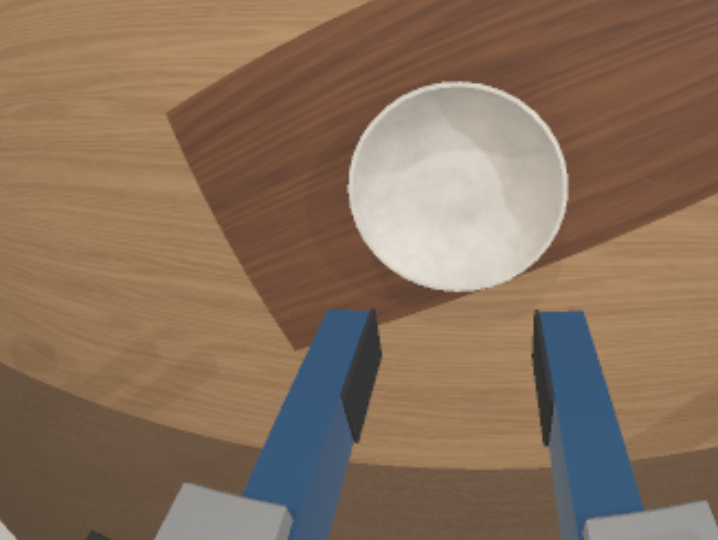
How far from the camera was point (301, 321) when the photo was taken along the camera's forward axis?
1.329 feet

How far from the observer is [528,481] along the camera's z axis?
4.764 ft

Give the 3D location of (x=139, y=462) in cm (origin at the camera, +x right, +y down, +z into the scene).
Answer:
(-102.5, 88.3, 188.9)

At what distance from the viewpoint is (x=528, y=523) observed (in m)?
1.581

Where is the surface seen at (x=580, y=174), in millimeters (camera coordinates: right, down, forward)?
(155, -65, 298)

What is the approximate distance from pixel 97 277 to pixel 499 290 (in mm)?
394

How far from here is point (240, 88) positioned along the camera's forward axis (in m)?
0.324

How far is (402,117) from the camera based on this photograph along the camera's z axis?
288 mm

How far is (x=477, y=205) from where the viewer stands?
321 millimetres

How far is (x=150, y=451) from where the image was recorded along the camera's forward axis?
1812 millimetres

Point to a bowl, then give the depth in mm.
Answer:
(457, 187), 318 mm

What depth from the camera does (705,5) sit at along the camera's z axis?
0.219 m
